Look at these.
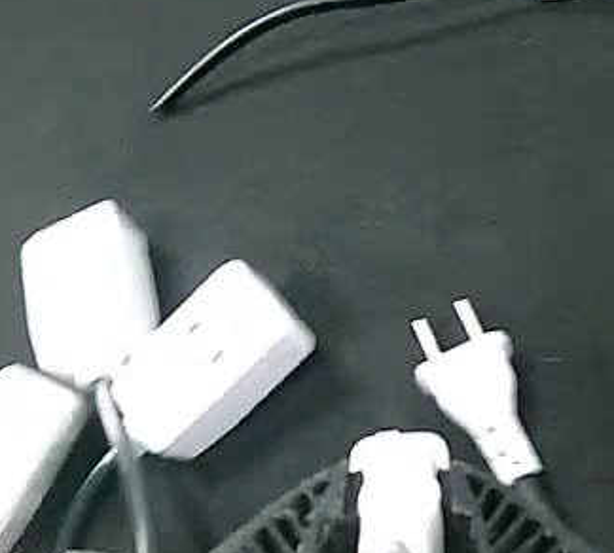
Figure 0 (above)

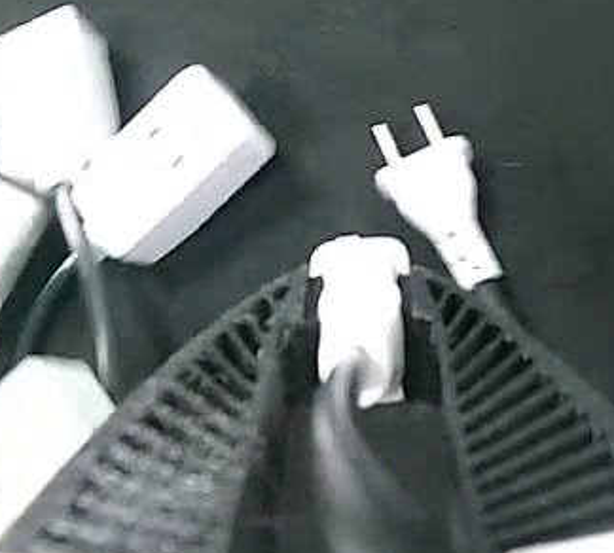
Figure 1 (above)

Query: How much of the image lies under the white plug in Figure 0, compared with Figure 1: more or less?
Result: Less.
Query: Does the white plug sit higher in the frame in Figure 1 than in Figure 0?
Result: Yes.
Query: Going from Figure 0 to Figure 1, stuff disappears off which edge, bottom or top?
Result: Top.
